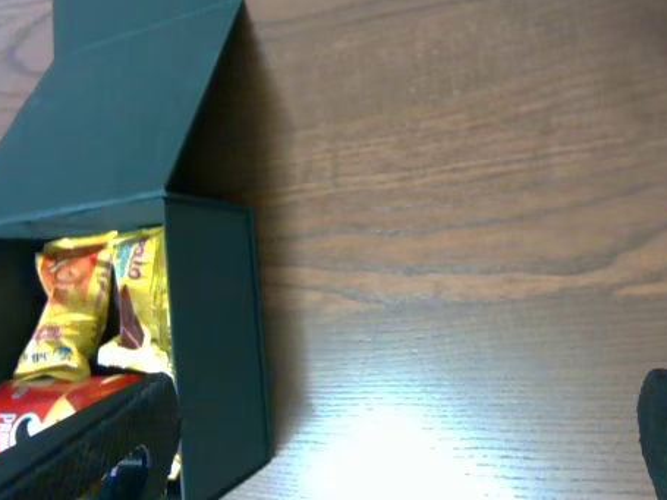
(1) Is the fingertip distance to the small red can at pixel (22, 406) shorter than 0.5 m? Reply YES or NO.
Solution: YES
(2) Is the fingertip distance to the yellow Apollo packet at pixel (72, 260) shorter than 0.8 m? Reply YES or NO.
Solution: YES
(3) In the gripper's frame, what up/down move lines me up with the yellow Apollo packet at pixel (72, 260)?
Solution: down: 0.097 m
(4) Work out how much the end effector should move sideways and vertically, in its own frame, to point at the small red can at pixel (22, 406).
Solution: left: 0.255 m / down: 0.165 m
